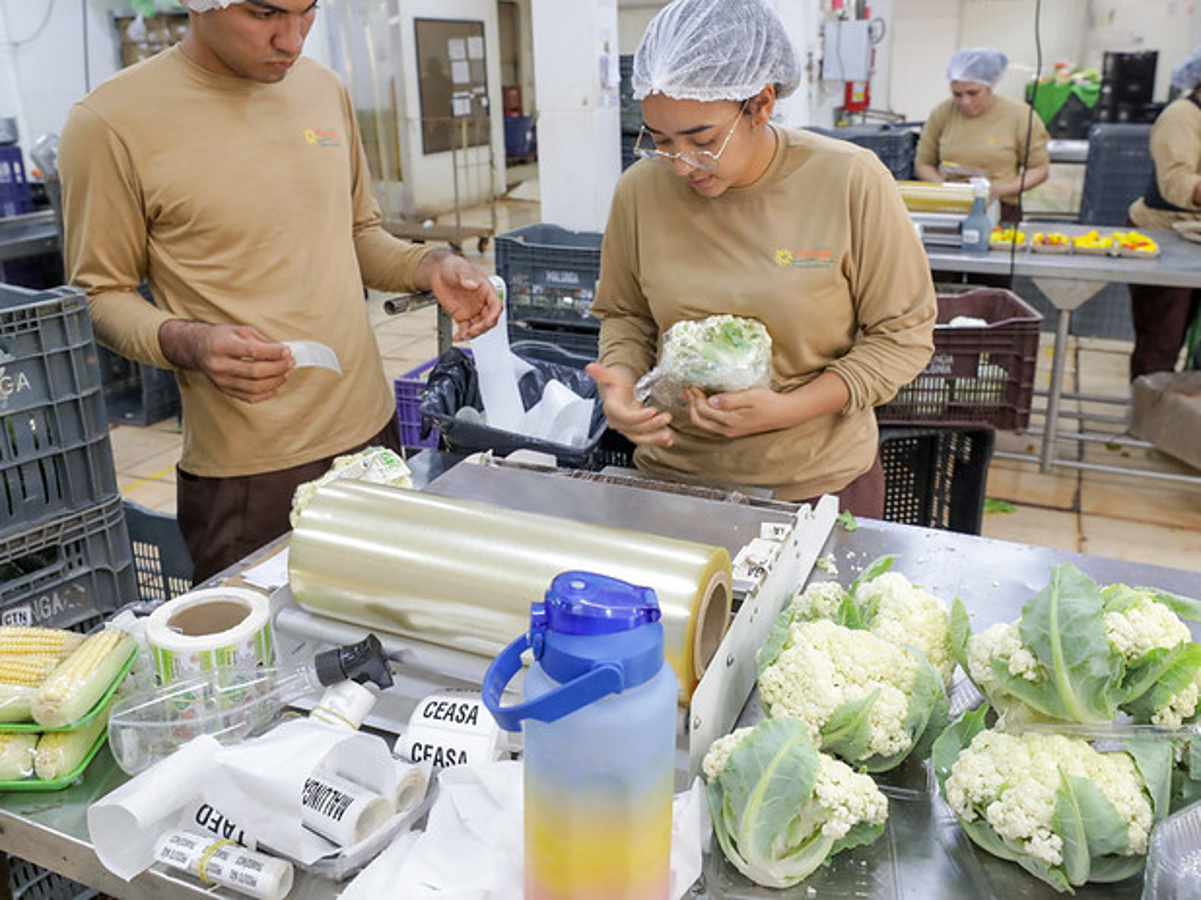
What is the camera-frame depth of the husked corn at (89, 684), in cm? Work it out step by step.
Edges: (37, 724), (130, 631)
Actual span parallel to the image plane ~ 15.9 cm
Span in the image = sqrt((130 - 37)**2 + (724 - 631)**2) = 132 px
Focal length ~ 960 px
Depth = focal length * actual span / span in the image = 960 * 15.9 / 132 = 115.6 cm
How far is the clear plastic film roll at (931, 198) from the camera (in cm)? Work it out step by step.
Edges: (900, 193), (973, 196)
Actual span parallel to the image plane ~ 33.5 cm
Span in the image = sqrt((973 - 900)**2 + (196 - 193)**2) = 73 px
Depth = focal length * actual span / span in the image = 960 * 33.5 / 73 = 440.5 cm
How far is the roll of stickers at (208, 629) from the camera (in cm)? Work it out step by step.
Edges: (144, 643), (271, 620)
Actual span parallel to the image plane ~ 16.1 cm
Span in the image = sqrt((271 - 144)**2 + (643 - 620)**2) = 129 px
Depth = focal length * actual span / span in the image = 960 * 16.1 / 129 = 119.8 cm
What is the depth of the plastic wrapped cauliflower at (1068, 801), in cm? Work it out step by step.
Edges: (932, 762), (1168, 804)
Actual span parallel to the image plane ~ 24.2 cm
Span in the image = sqrt((1168 - 932)**2 + (804 - 762)**2) = 240 px
Depth = focal length * actual span / span in the image = 960 * 24.2 / 240 = 96.8 cm
